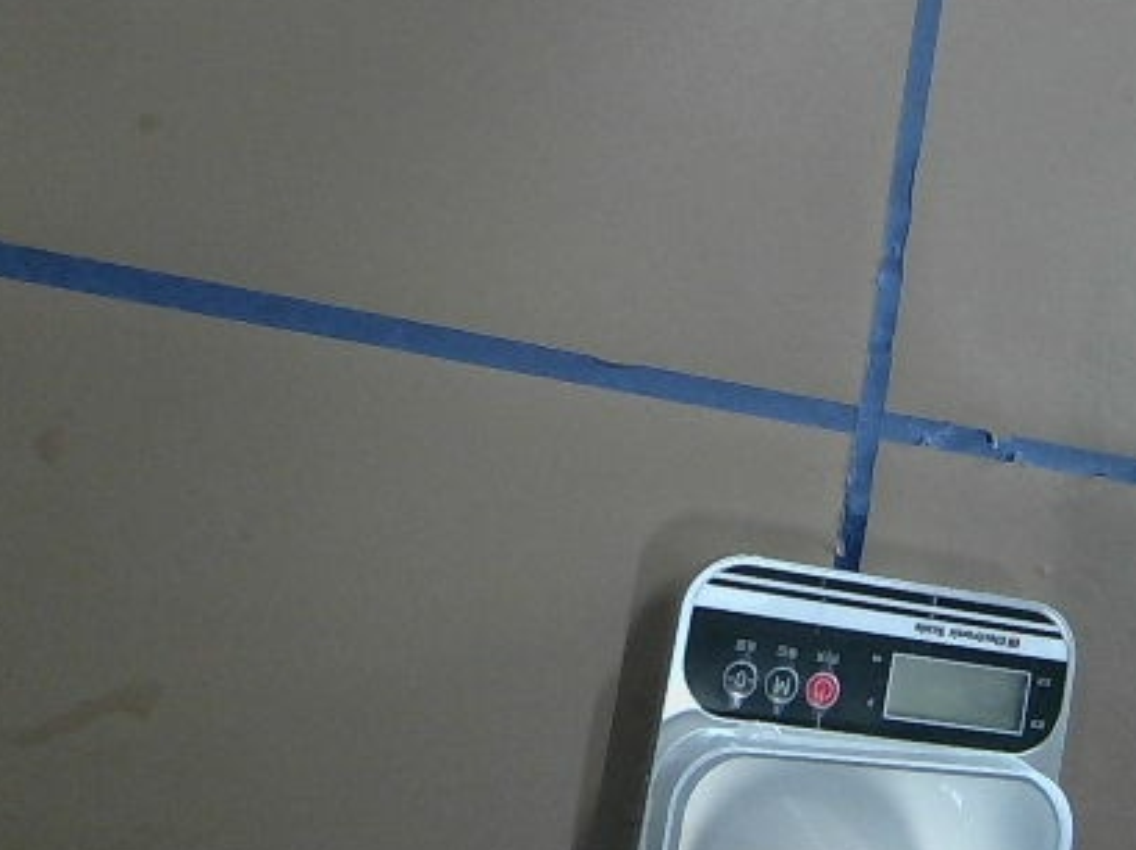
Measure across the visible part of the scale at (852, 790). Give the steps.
Actual span ≈ 14.2 cm
Edge pixels: (652, 751), (1062, 798)
Apparent span = √((1062 - 652)² + (798 - 751)²) = 413 px
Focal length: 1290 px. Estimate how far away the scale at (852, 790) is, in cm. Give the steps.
Distance = focal length · actual span / apparent span = 1290 · 14.2 / 413 = 44.4 cm
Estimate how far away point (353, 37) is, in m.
0.402
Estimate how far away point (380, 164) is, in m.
0.404
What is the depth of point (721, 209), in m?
0.439
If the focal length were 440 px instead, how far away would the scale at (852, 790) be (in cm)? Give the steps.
Distance = focal length · actual span / apparent span = 440 · 14.2 / 413 = 15.1 cm
